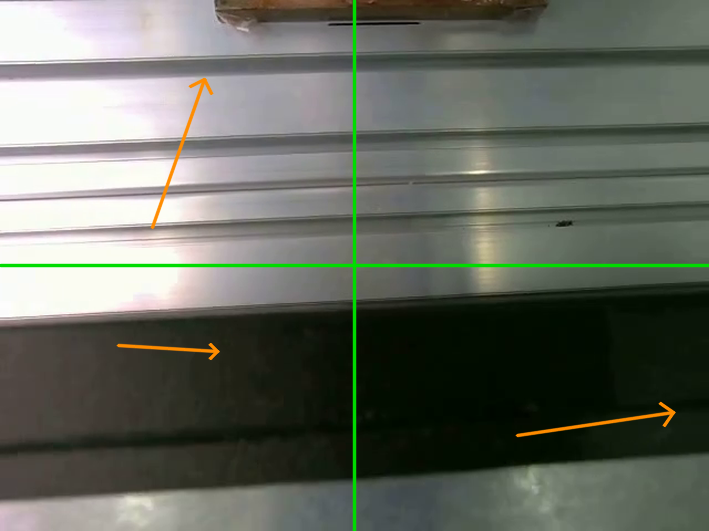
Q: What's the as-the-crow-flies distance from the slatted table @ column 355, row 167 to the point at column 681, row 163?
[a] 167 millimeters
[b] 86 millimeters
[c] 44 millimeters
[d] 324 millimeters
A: [a] 167 millimeters
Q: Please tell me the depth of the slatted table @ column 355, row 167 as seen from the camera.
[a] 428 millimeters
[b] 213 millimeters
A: [b] 213 millimeters
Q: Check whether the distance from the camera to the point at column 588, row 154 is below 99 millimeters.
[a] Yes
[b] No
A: [b] No
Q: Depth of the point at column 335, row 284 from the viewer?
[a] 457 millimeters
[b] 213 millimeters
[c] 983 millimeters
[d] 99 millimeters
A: [b] 213 millimeters
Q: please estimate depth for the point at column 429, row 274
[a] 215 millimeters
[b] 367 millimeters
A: [a] 215 millimeters
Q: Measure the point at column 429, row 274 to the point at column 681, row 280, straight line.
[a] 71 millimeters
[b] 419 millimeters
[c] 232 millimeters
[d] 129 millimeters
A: [d] 129 millimeters
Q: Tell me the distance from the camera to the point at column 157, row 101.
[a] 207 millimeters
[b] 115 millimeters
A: [a] 207 millimeters
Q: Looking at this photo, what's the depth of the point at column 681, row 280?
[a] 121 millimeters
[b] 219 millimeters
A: [b] 219 millimeters
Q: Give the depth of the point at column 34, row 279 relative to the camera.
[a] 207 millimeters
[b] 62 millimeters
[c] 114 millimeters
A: [a] 207 millimeters
